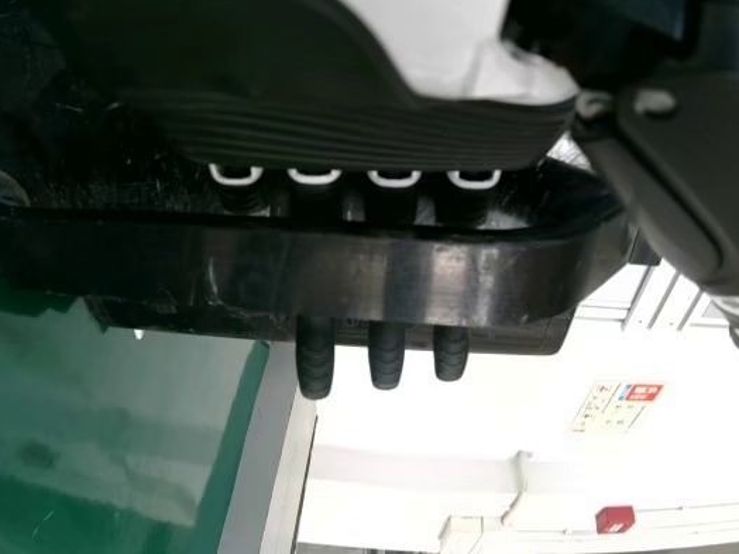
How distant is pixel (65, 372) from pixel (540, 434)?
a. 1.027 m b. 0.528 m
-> a. 1.027 m
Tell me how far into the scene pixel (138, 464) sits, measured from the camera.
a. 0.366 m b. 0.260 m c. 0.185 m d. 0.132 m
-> a. 0.366 m
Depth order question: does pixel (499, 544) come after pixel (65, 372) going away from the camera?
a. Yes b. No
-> a. Yes
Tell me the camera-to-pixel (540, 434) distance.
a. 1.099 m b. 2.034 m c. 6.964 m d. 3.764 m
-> a. 1.099 m
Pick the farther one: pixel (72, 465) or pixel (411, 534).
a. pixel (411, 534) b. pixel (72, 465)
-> a. pixel (411, 534)
